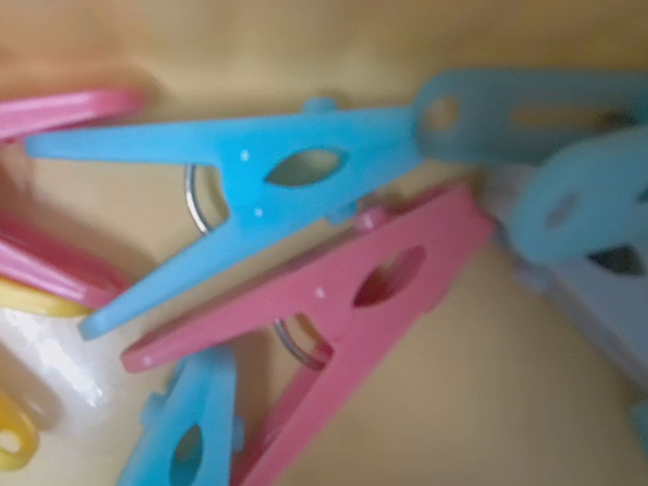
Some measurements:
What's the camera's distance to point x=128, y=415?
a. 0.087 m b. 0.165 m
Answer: a
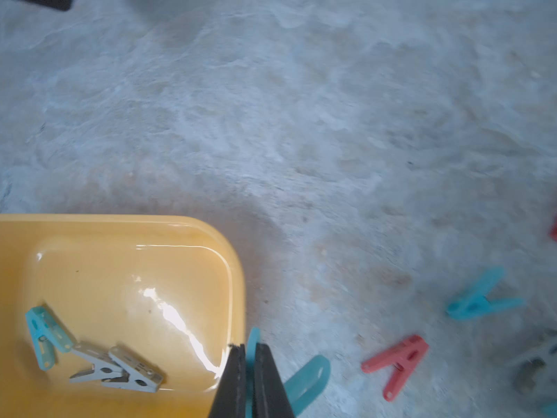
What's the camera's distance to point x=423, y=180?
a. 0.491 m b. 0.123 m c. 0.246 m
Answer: c
